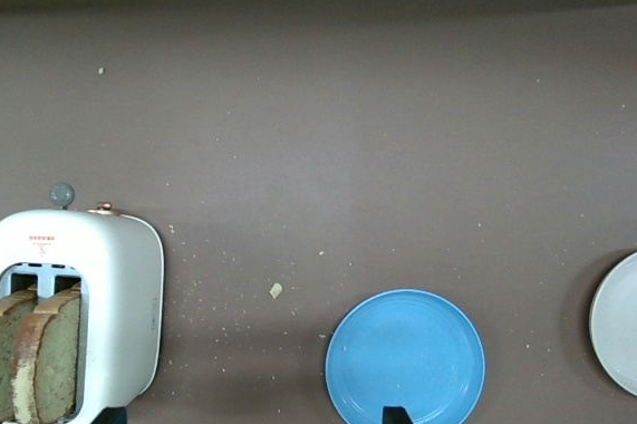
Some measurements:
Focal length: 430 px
- Where, left or right, would the toaster be in a top-bottom flipped copy of the picture?
- left
- Holding the toaster still, which way must the gripper be shifted, left or right as the camera sees it, to end up at the toaster?
- left
